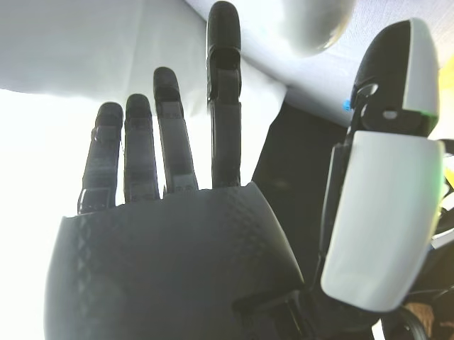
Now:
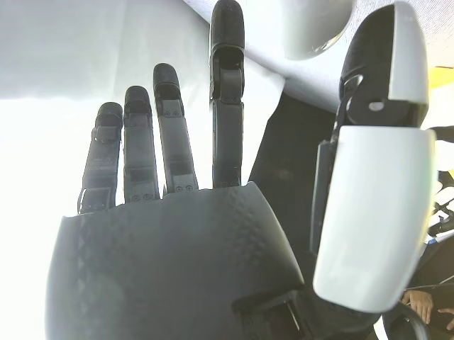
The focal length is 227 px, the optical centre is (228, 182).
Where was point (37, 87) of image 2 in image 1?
[54, 85]
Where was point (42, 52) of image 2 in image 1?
[61, 52]
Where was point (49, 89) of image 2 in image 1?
[65, 88]
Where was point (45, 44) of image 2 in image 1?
[65, 45]
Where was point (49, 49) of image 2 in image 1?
[68, 49]
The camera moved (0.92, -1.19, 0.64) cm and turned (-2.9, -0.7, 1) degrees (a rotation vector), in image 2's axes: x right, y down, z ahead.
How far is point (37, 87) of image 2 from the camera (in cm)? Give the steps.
Same point in image 1: (54, 85)
Lens distortion: too large to triangulate
Estimated depth ≈ 18.5 cm
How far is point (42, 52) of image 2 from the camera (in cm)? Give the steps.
Same point in image 1: (61, 52)
Lens distortion: too large to triangulate
Estimated depth ≈ 17.6 cm
